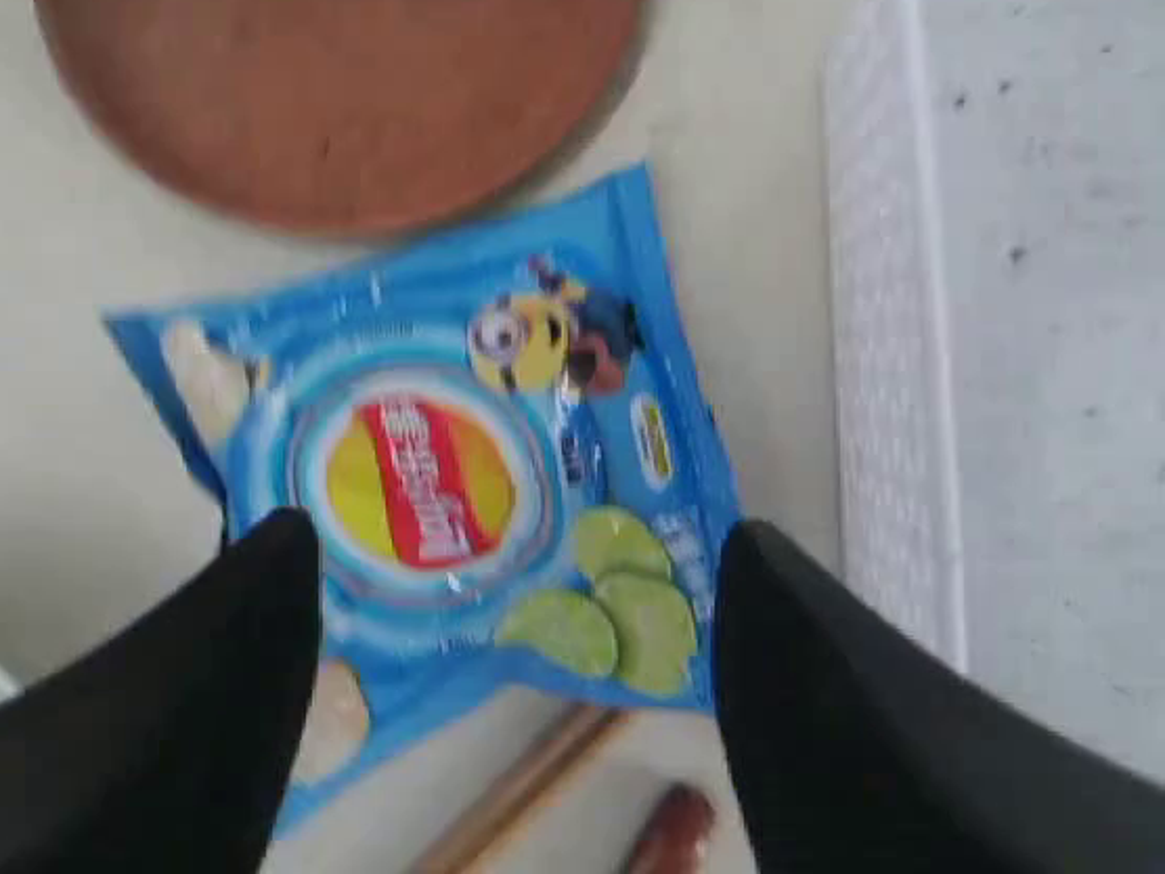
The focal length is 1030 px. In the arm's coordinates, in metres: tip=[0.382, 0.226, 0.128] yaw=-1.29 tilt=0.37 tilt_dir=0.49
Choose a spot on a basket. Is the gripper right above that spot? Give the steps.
Basket: at (1040, 183)
Where the gripper would land: (532, 464)
Gap right in the image ≈ 0.122 m
Gap up in the image ≈ 0.073 m
Image right, in the arm's axes = (cos(yaw), sin(yaw)) = (cos(-1.29), sin(-1.29)) = (0.277, -0.961)
Image up, in the arm's axes = (-sin(yaw), cos(yaw)) = (0.961, 0.277)
Move = gap right · image right + gap up · image up = 0.122 · (0.277, -0.961) + 0.073 · (0.961, 0.277) = (0.104, -0.097) m
Goal = tip + move = (0.382, 0.226) + (0.104, -0.097) = (0.486, 0.129) m
Length of the move = √(0.104² + (-0.097)²) = 0.142 m
Lined up (within 0.02 m)? 0.142 ≥ 0.02, so no
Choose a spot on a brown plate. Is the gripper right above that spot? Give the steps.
Brown plate: at (338, 34)
Where the gripper would land: (532, 464)
Gap right in the image ≈ -0.053 m
Gap up in the image ≈ 0.110 m
Image right, in the arm's axes = (cos(yaw), sin(yaw)) = (cos(-1.29), sin(-1.29)) = (0.277, -0.961)
Image up, in the arm's axes = (-sin(yaw), cos(yaw)) = (0.961, 0.277)
Move = gap right · image right + gap up · image up = -0.053 · (0.277, -0.961) + 0.110 · (0.961, 0.277) = (0.091, 0.081) m
Goal = tip + move = (0.382, 0.226) + (0.091, 0.081) = (0.473, 0.307) m
Length of the move = √(0.091² + 0.081²) = 0.122 m
Lined up (within 0.02 m)? 0.122 ≥ 0.02, so no
